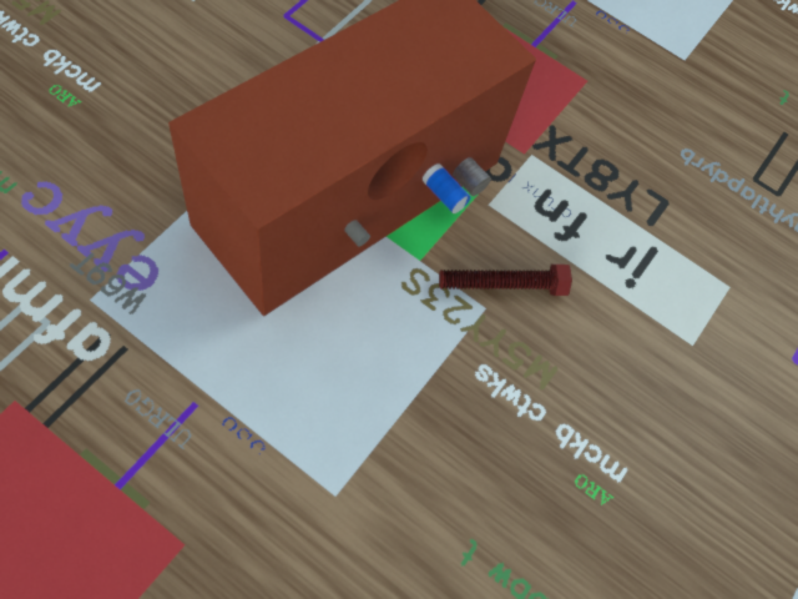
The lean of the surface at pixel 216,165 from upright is 89 deg.
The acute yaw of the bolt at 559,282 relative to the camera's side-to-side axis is 3 deg.
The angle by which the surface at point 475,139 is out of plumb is 0 deg.
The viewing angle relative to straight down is 27 deg.
